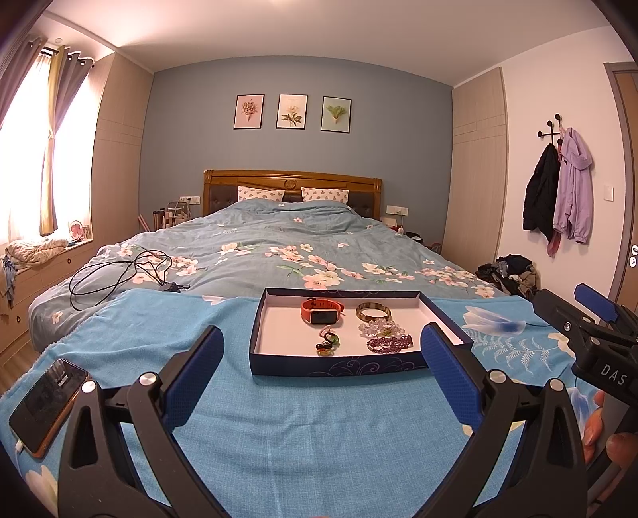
the orange smartwatch at pixel (322,313) observed depth ... 0.37 meters
camera distance difference point (274,171) vs point (240,453) ... 2.13 meters
the shallow dark-blue box at pixel (335,365) distance from lens ... 0.26 meters
point (306,202) range from camera ... 2.10 meters
point (356,124) depth from viewpoint ... 2.23 meters
distance camera to point (299,234) ... 1.39 meters
